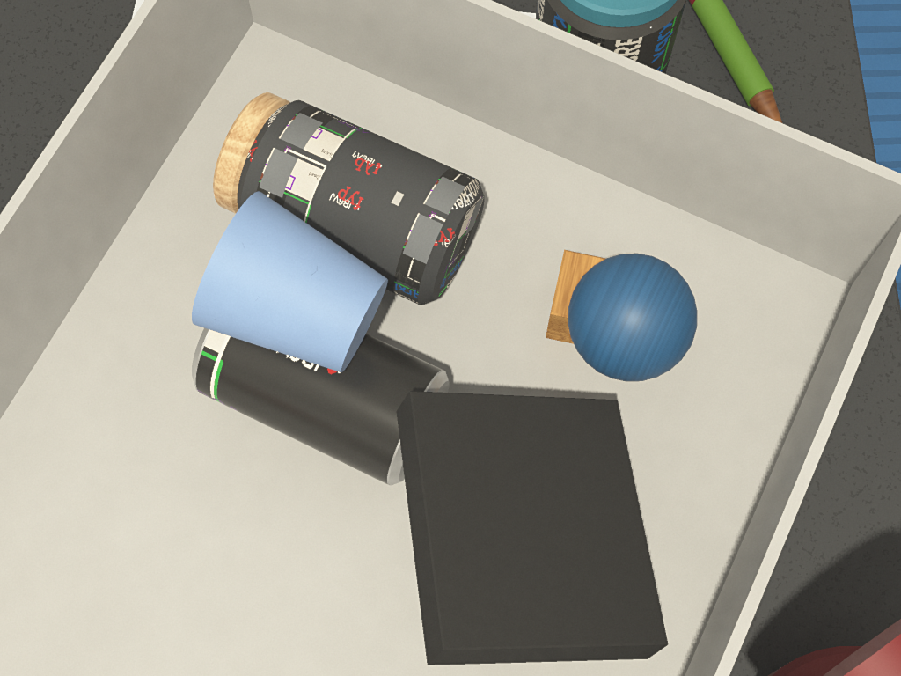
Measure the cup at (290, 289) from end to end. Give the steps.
Physical size ≈ 8.3 cm
Opposite edges: (214, 251), (367, 328)
Size in the image = sqrt((367 - 214)^2 + (328 - 251)^2) = 171 px
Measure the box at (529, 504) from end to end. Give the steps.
Physical size ≈ 13.0 cm
Opposite edges: (516, 395), (548, 661)
Size in the image = sqrt((548 - 516)^2 + (661 - 395)^2) = 268 px
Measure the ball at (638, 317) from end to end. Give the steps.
Physical size ≈ 6.3 cm
Opposite edges: (568, 317), (697, 317)
Size in the image = 697 - 568 = 129 px
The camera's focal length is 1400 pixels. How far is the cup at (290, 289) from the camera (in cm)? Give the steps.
Depth = focal length * physical size / size in the image = 1400 * 8.3 / 171 = 68.0 cm
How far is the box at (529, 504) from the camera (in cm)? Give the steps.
Depth = focal length * physical size / size in the image = 1400 * 13.0 / 268 = 67.9 cm
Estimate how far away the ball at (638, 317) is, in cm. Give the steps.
Depth = focal length * physical size / size in the image = 1400 * 6.3 / 129 = 68.4 cm
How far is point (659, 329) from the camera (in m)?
0.679
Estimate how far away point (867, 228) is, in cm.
73.4
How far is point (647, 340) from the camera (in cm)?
67.9
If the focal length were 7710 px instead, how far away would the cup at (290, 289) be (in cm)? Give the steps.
Depth = focal length * physical size / size in the image = 7710 * 8.3 / 171 = 374.2 cm
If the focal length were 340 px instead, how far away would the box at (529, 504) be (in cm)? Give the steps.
Depth = focal length * physical size / size in the image = 340 * 13.0 / 268 = 16.5 cm
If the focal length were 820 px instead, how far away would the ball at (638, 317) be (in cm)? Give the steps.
Depth = focal length * physical size / size in the image = 820 * 6.3 / 129 = 40.0 cm
